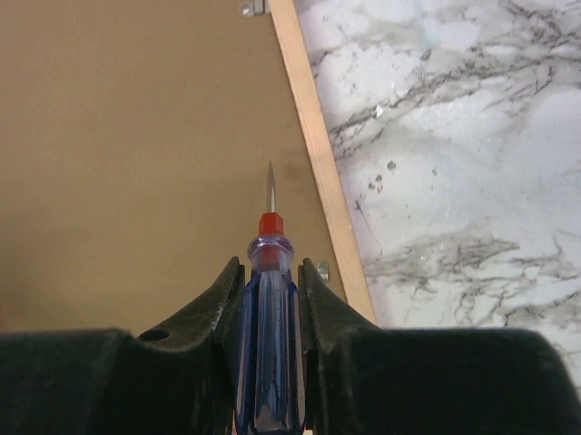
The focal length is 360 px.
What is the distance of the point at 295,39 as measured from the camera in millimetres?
222

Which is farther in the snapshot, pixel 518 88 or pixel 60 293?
pixel 60 293

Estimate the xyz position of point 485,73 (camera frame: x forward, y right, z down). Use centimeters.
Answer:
(22.2, 12.1, -9.3)

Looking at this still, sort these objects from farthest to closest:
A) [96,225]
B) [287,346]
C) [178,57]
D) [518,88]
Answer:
[96,225] > [178,57] > [518,88] > [287,346]

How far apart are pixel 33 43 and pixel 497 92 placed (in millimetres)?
325

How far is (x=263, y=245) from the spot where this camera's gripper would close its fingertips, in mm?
13

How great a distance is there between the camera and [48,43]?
254 mm

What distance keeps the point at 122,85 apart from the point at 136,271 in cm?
13.8

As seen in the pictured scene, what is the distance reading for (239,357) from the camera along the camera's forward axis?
3.34 inches

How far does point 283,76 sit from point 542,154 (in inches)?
6.87

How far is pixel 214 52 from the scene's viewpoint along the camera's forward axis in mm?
237

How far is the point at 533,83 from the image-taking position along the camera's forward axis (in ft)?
0.72

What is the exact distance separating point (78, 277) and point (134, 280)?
0.05m

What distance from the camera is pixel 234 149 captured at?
24.7 cm

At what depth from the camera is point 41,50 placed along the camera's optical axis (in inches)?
10.08

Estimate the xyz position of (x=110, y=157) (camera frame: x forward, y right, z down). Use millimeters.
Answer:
(262, -136, -47)

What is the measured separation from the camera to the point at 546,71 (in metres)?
0.22

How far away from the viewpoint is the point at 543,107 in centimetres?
22.1

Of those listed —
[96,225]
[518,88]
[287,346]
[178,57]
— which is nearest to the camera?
[287,346]

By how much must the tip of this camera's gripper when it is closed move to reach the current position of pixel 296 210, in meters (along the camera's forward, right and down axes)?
(0.099, 0.008, -0.026)

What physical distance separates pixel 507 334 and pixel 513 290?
251 mm

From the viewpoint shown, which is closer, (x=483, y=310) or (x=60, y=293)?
(x=483, y=310)

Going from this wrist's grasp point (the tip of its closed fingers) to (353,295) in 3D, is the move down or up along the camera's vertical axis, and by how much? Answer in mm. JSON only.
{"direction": "down", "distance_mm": 33}

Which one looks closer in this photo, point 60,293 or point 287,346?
point 287,346

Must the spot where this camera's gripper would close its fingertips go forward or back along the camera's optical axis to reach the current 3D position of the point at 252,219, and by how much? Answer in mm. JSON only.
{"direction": "forward", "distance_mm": 105}

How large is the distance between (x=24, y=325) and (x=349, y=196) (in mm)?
297

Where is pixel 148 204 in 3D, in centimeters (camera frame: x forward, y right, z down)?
(26.4, -10.8, -1.2)
